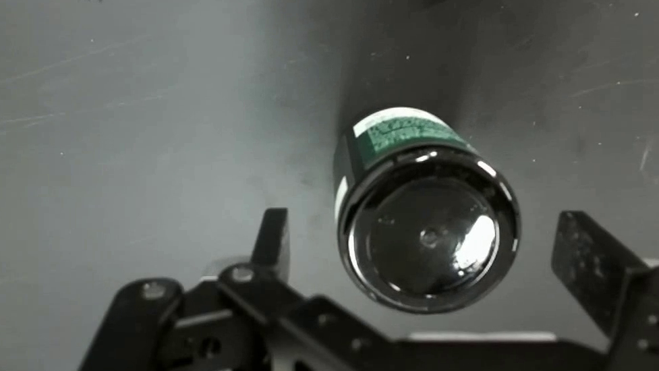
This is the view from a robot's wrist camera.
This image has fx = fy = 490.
Checking: how far is the surface at (563, 112) from the surface at (294, 309)? Reply in plain English.
The surface at (563, 112) and the surface at (294, 309) sit about 23.3 cm from each other.
If I'm looking through this camera, how far away is the surface at (149, 121)? Reply in plain English.
From where the picture was taken, the surface at (149, 121) is about 27.0 cm away.
Estimate the camera's range to the surface at (122, 179). Reply in plain English.
In camera coordinates, the surface at (122, 179) has a depth of 28.1 cm.
Please report the distance between the lens and the surface at (563, 112). Reply in plain English.
The depth of the surface at (563, 112) is 27.3 cm.
What's the depth of the surface at (294, 309) in this frame? Reply in plain English.
In camera coordinates, the surface at (294, 309) has a depth of 9.6 cm.
Can you measure the surface at (253, 97) to the surface at (122, 179)? Reply in plain English.
The vector from the surface at (253, 97) to the surface at (122, 179) has a length of 8.9 cm.
what's the real distance the surface at (523, 193) to the surface at (149, 121)
Reply in plain English.
The straight-line distance between the surface at (523, 193) and the surface at (149, 121) is 21.6 cm.
The surface at (581, 350) is how far from the camera? Reply in plain English.
The range from the camera to the surface at (581, 350) is 9.5 cm.
